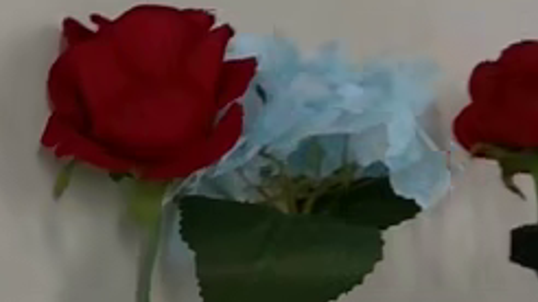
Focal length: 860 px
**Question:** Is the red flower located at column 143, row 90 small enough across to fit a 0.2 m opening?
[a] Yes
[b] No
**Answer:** [a]

